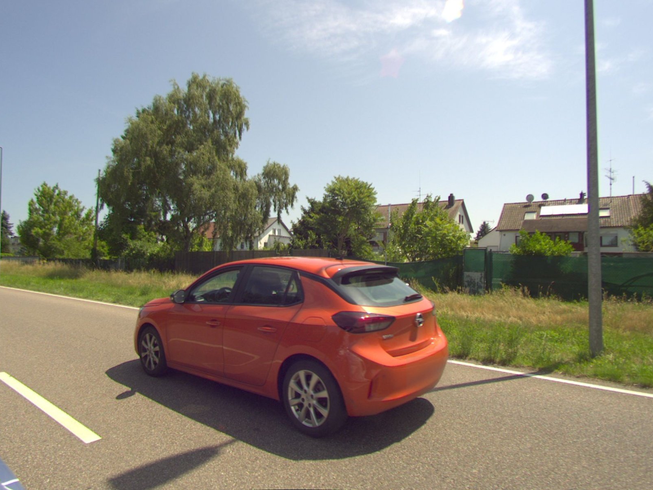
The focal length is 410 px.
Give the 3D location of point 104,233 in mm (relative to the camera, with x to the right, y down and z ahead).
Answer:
(-22086, -1086, 39156)

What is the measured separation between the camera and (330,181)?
21.8 meters

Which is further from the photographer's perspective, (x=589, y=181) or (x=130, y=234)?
(x=130, y=234)

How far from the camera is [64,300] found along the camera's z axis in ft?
46.5

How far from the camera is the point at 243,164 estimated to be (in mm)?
30786

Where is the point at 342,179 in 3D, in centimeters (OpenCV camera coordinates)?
(84, -344, 2191)

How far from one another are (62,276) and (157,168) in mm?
9522

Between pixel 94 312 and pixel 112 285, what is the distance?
990 cm

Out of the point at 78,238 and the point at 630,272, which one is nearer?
the point at 630,272

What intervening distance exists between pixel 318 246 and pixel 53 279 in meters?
17.0

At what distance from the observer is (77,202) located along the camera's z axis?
51.8 metres

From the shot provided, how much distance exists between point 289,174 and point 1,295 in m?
20.4

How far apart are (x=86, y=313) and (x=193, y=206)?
606 inches

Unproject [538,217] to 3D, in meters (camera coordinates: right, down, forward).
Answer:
(24.31, -3.10, 48.73)

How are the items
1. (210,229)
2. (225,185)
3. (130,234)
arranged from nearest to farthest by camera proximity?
(225,185) < (210,229) < (130,234)

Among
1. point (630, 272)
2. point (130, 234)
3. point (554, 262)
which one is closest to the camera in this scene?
point (630, 272)

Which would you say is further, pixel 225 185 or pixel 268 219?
pixel 268 219

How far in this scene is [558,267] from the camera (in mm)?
15381

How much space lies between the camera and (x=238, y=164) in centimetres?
3068

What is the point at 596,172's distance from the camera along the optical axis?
19.1 feet

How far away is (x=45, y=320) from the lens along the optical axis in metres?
9.41

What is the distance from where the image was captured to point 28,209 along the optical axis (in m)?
50.4

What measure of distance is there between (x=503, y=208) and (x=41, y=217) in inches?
2309
